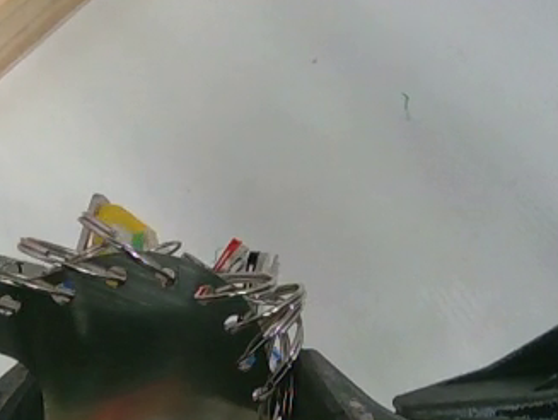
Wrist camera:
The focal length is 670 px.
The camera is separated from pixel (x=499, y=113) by 393 mm.
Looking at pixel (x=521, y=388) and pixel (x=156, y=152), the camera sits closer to pixel (x=521, y=388).
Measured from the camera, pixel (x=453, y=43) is 401 mm away.
